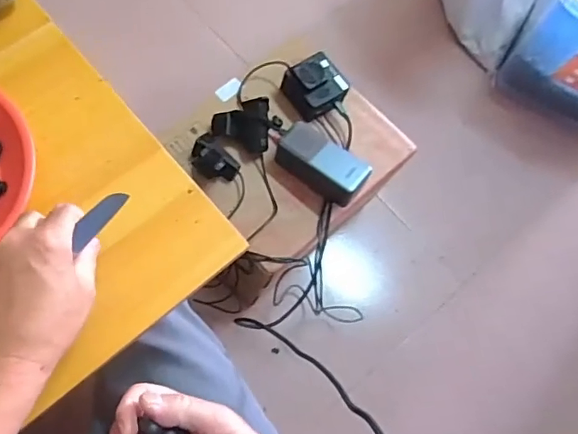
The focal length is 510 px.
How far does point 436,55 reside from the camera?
1183 millimetres

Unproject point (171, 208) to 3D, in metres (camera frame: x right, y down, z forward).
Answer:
(-0.105, -0.007, 0.433)

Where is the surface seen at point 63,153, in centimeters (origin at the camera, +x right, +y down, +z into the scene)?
(-20.2, -5.6, 42.6)

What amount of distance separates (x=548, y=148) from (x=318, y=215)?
698mm

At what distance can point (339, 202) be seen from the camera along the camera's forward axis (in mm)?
754

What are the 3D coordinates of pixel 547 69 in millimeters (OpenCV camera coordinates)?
(482, -280, 1106)

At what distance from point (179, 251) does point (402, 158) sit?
0.485 metres

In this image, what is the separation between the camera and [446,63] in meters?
1.171

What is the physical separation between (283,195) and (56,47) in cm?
39.1

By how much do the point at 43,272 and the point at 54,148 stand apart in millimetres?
156

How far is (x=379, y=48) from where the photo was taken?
3.973 ft

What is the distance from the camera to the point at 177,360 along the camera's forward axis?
52.5cm

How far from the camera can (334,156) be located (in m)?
0.740

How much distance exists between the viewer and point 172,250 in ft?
1.376

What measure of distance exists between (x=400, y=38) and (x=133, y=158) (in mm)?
930

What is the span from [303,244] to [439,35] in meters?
0.715

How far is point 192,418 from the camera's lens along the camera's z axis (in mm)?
336

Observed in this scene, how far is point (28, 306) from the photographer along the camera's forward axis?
30.6 centimetres
